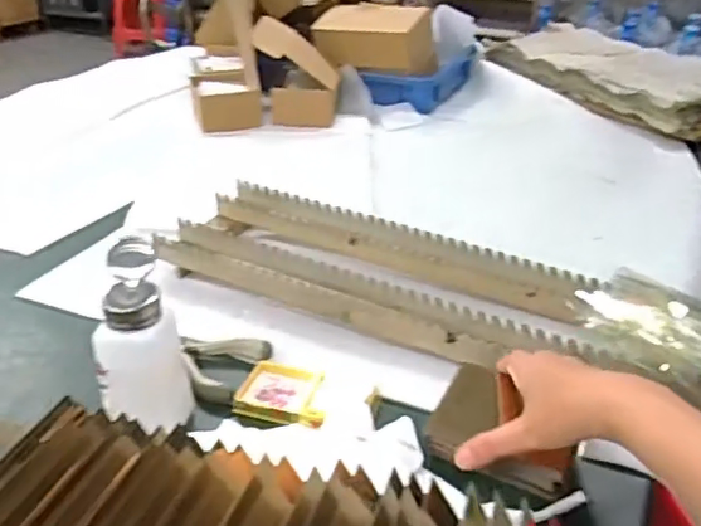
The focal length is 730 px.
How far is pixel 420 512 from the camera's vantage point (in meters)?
0.389

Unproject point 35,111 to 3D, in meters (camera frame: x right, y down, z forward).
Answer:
(-0.517, -0.249, 1.207)

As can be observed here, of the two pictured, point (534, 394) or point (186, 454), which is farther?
point (534, 394)

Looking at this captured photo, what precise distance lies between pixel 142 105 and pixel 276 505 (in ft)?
3.133

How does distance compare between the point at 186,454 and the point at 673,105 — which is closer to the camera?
the point at 186,454

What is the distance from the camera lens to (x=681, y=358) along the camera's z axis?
579 millimetres

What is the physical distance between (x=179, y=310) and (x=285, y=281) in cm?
11.6

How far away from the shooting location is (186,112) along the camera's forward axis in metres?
1.161

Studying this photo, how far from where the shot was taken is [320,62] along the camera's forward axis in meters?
1.147

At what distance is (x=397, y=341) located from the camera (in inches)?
25.60

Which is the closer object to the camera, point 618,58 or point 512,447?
point 512,447

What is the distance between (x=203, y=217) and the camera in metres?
0.835

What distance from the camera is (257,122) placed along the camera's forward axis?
44.54 inches

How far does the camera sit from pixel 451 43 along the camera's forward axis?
1.252 meters

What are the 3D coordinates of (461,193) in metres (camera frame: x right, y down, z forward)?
(0.156, -0.098, 1.025)

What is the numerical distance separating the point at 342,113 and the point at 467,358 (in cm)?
67.7

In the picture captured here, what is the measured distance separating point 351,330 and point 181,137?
1.836ft

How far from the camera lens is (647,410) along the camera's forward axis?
403 mm

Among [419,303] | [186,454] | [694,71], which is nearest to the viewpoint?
[186,454]

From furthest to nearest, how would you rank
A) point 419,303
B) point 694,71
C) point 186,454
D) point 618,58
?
point 618,58, point 694,71, point 419,303, point 186,454

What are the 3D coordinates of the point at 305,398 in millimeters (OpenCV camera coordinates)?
(-37, 111, 598)

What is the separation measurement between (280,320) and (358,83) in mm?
617

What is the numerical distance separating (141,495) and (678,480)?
289 mm
